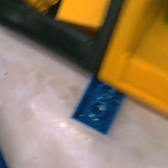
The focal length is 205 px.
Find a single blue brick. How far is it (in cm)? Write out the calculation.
Pixel: (100, 110)
Opposite edges: (83, 96), (116, 113)
Apparent span = sqrt((116 - 83)^2 + (113 - 96)^2) = 37 px
True span: about 3.0 cm
Distance = focal length * true span / apparent span = 205 * 3.0 / 37 = 16.6 cm
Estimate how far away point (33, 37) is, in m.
0.169
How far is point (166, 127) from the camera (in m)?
0.171
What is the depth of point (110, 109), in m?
0.160
